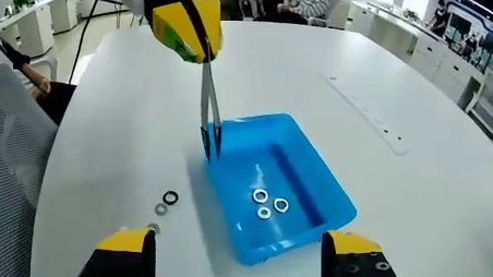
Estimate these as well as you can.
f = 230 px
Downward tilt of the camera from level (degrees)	43°
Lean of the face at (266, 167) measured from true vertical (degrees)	90°
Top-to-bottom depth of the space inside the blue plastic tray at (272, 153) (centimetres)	4.9 centimetres
